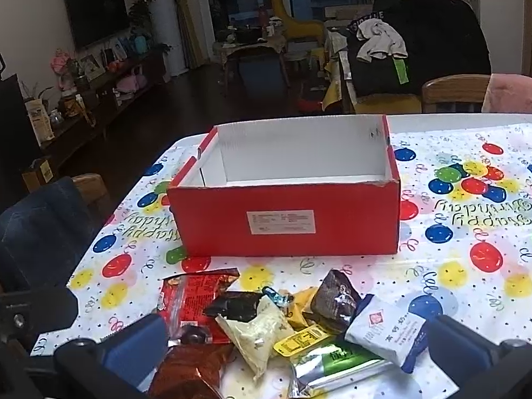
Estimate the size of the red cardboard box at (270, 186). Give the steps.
Physical span ≈ 27.7 cm
Opposite edges: (168, 190), (400, 183)
Span in the image = sqrt((400 - 168)^2 + (190 - 183)^2) = 232 px
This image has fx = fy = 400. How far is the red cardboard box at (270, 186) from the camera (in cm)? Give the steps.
Distance from the camera = focal length * physical span / span in the image = 400 * 27.7 / 232 = 47.8 cm
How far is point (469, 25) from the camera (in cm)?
194.4
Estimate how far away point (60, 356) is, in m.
0.08
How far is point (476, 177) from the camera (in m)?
0.63
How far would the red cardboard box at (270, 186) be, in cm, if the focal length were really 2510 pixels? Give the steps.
Distance from the camera = focal length * physical span / span in the image = 2510 * 27.7 / 232 = 299.7 cm
